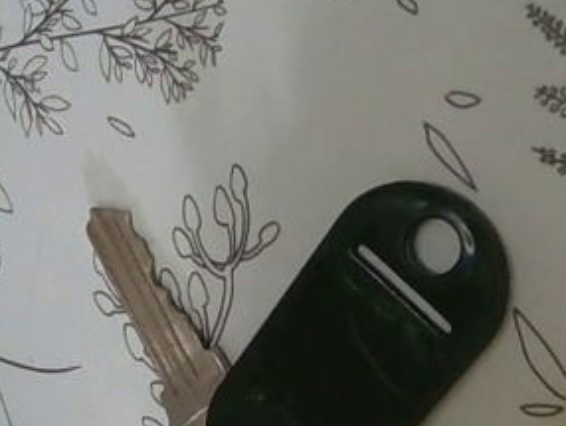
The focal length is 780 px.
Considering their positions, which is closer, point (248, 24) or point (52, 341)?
point (248, 24)

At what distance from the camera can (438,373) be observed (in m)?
0.083

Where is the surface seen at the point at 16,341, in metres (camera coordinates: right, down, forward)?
(-0.044, 0.021, 0.128)

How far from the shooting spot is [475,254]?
8.1cm

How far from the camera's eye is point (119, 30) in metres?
0.110

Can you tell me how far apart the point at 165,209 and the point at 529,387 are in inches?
2.12

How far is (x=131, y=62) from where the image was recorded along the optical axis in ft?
0.359

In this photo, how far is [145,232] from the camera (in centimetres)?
11.0

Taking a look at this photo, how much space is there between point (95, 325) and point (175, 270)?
0.74 inches

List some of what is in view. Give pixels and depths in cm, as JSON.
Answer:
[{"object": "silver key", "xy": [153, 343], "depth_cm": 10.8}]

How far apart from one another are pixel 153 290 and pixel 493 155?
2.03 inches

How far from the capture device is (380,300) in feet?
0.283

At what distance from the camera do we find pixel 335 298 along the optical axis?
8.9 centimetres

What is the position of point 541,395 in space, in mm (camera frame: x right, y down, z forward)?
(27, 19, 80)

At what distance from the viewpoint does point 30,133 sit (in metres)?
0.123

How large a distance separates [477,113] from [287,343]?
3.4cm

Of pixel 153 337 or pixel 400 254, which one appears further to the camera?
pixel 153 337
